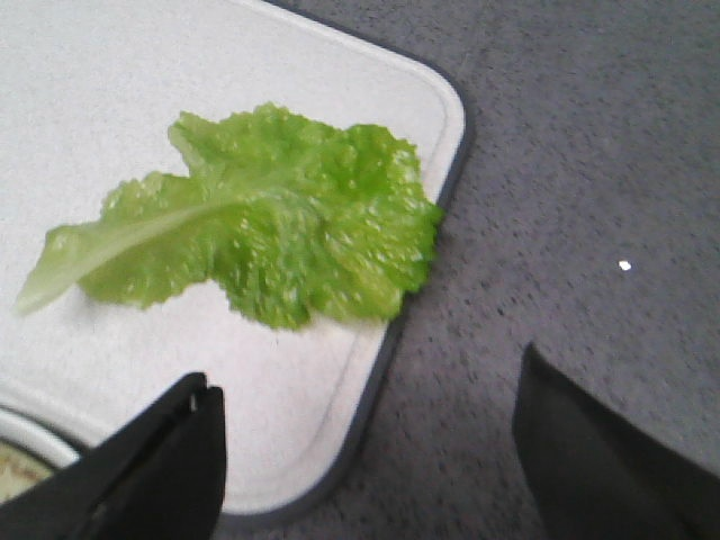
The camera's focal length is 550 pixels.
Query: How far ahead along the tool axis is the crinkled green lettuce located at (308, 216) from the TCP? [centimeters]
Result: around 12.3 cm
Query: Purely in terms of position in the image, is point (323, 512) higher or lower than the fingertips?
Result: lower
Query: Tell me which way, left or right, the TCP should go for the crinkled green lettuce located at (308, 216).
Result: left
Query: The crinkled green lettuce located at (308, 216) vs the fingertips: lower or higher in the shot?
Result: higher
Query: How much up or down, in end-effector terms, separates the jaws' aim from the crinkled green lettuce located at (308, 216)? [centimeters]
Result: up: 0.6 cm
